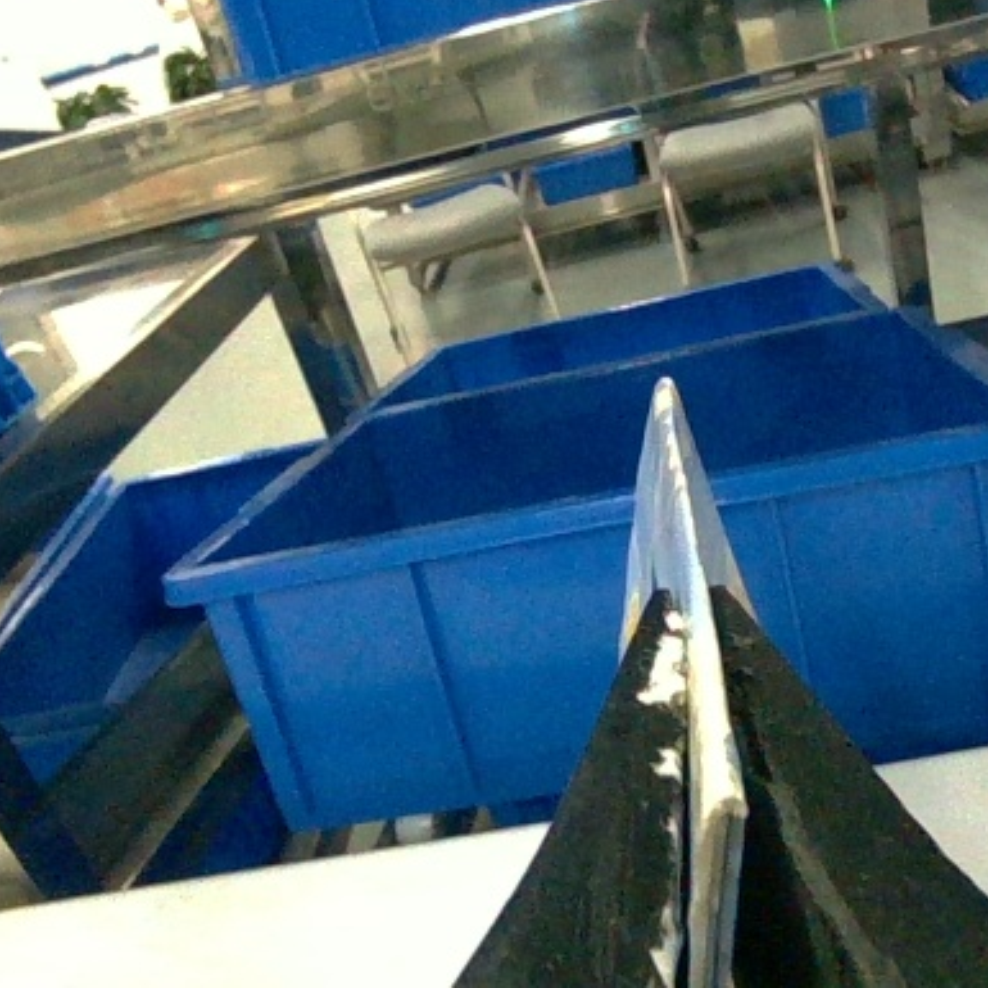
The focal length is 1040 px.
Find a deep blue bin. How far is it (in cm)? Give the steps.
Position in the image: (812, 293)
Endpoints: (396, 380), (861, 284)
Size in the image = sqrt((861 - 396)^2 + (380 - 284)^2) = 475 px
True size: about 47.6 cm
Depth = focal length * true size / size in the image = 1040 * 47.6 / 475 = 104.2 cm
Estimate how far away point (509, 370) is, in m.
1.183
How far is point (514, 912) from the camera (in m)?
0.063
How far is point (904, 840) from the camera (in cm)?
6.8
